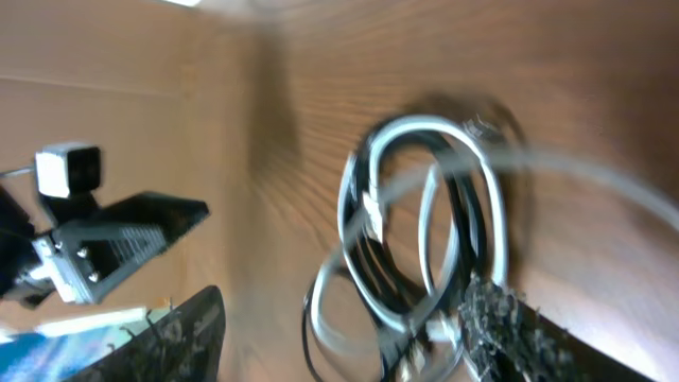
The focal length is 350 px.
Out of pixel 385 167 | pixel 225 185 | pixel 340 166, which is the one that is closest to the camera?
pixel 385 167

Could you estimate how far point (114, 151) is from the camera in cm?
84.6

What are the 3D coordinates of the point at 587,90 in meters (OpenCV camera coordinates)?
(0.082, -0.032, 0.112)

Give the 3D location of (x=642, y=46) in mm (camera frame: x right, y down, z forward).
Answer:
(89, -42, 100)

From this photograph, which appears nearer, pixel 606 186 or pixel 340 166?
pixel 606 186

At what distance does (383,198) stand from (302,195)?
0.371ft

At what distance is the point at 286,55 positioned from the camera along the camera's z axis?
32.8 centimetres

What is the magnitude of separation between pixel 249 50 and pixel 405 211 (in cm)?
33.6

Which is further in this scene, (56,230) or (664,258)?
(56,230)

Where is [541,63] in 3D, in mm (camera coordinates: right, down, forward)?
(75, -46, 124)

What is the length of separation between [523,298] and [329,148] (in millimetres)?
166

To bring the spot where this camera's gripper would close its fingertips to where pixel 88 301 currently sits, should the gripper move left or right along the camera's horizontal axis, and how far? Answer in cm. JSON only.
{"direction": "left", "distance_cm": 19.9}

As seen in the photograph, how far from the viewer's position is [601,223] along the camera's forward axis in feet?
0.358

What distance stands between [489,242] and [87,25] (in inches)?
38.08

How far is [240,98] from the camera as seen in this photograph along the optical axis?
0.468 metres

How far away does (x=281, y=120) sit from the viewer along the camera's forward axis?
340 millimetres

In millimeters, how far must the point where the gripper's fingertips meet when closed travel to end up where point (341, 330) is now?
169

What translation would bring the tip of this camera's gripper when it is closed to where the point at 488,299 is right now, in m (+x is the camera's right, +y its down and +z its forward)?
(0.039, -0.006, -0.007)

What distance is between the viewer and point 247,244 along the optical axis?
0.444 metres

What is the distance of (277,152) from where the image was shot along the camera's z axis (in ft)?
1.149

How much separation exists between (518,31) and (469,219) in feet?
0.252

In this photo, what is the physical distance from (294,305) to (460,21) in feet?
0.873

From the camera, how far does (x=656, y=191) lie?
0.097 meters

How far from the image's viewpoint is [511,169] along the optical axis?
5.31 inches

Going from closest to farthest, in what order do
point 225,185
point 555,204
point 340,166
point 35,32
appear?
point 555,204 → point 340,166 → point 225,185 → point 35,32

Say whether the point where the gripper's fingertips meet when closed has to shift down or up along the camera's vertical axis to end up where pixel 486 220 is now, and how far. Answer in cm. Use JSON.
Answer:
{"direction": "up", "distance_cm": 2.2}

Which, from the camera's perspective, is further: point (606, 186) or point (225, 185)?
point (225, 185)
